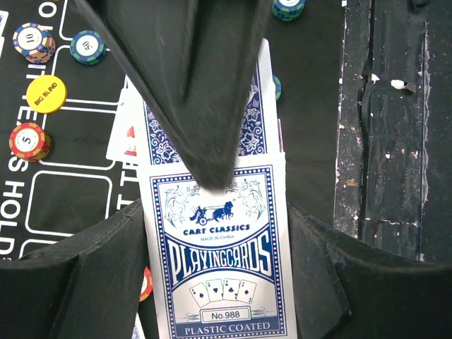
* **measured depth of the spot at (257, 307) (cm):** 12.2
* **the yellow disc at pixel (47, 93) depth (from camera) (cm):** 32.9
* **distance camera to the spot at (42, 152) (cm):** 31.3
* **measured depth of the spot at (235, 111) (cm):** 10.0
* **the spot at (42, 152) to the yellow disc at pixel (47, 93) dist (cm):** 7.5
* **range to the blue-patterned playing card box at pixel (219, 260) (cm):** 12.1
* **the spot at (372, 176) depth from viewpoint (cm):** 32.2
